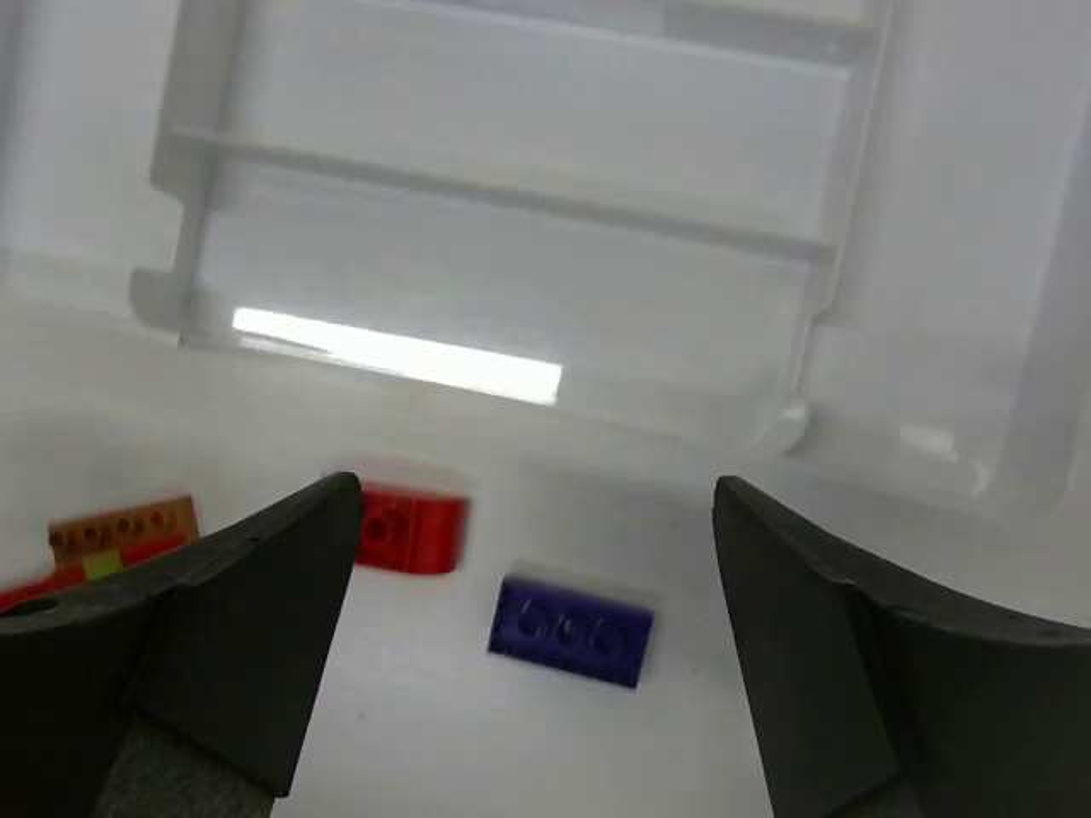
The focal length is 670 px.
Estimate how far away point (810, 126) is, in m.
0.268
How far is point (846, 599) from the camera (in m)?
0.081
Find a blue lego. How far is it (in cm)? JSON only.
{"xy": [573, 631], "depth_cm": 27.5}
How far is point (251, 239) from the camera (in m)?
0.286
